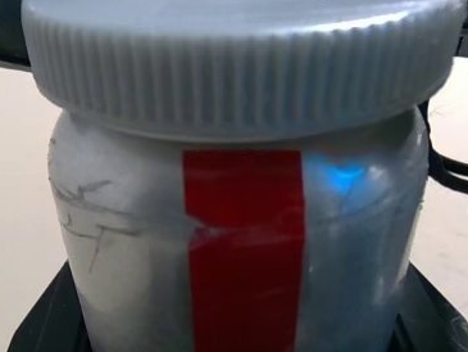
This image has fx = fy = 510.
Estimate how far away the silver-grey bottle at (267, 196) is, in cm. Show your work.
Physical span ≈ 5.2 cm
Opposite edges: (55, 196), (421, 196)
Span in the image = 421 − 55 = 366 px
Depth = focal length × physical span / span in the image = 510 × 5.2 / 366 = 7.2 cm
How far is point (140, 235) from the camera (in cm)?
6.7
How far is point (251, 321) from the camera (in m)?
0.07
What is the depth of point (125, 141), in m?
0.07
